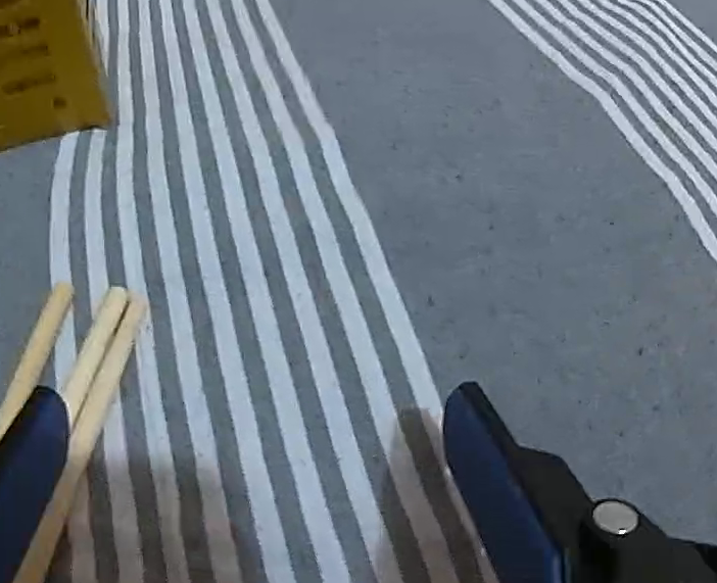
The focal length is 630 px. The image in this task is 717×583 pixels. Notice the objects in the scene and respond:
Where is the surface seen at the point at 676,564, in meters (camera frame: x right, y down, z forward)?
(0.043, 0.036, 0.070)

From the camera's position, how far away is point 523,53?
0.221 metres

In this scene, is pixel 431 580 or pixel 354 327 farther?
pixel 354 327

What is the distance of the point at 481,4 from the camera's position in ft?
0.802

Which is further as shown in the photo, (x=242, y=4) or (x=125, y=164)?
(x=242, y=4)

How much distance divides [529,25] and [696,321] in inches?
5.67

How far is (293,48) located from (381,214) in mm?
91

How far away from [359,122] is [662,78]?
0.121 metres

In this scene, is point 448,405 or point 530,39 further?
point 530,39

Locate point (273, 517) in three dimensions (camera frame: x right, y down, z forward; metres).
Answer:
(-0.016, 0.047, 0.124)

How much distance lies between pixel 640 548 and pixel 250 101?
17.9 centimetres

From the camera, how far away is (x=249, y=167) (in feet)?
0.601

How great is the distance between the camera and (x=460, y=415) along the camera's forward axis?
0.373 ft

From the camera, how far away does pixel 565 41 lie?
0.226m

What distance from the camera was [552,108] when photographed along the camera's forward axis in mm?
200

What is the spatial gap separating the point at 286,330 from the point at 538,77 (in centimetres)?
13.3

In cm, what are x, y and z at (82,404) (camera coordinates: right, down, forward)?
(-6.3, 2.8, 13.4)

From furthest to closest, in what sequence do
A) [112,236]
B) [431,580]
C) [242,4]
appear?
1. [242,4]
2. [112,236]
3. [431,580]

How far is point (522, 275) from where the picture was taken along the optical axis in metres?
0.160

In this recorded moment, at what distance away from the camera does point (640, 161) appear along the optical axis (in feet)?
0.605

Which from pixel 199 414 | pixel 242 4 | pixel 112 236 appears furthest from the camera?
pixel 242 4

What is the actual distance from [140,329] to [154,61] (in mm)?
122

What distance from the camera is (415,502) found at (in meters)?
0.127
